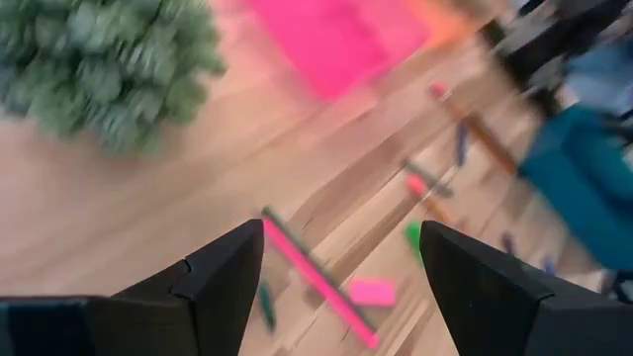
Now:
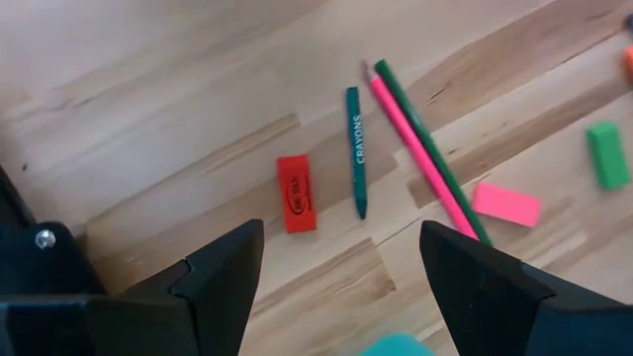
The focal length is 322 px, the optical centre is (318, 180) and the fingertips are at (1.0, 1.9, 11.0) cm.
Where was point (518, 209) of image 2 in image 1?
[381, 293]
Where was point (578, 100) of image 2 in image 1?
[394, 211]
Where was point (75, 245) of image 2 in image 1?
out of view
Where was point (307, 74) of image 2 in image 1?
[214, 222]
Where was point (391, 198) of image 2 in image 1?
[291, 308]
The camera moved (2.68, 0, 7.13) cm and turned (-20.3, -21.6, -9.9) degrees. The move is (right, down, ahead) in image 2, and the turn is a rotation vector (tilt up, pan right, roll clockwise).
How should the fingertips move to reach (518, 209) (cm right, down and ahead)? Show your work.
In image 1: (381, 293)
Lens distortion: small, but the parallax is too slight for a reliable depth
Depth: about 23.7 cm
Right of the camera: about 14.9 cm
Down from the camera: about 2.1 cm
Offset = (right, down, depth) - fingertips = (14.9, 2.1, 23.7) - (1.0, 1.9, 11.0) = (13.9, 0.2, 12.7) cm
Is that point where the fingertips would close? no
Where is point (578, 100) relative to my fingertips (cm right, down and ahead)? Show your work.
In image 1: (394, 211)
Lens distortion: small, but the parallax is too slight for a reliable depth
Depth: about 24.3 cm
Right of the camera: about 19.9 cm
Down from the camera: about -6.2 cm
Offset = (right, down, depth) - fingertips = (19.9, -6.2, 24.3) - (1.0, 1.9, 11.0) = (18.9, -8.1, 13.3) cm
Is that point where the fingertips would close? no
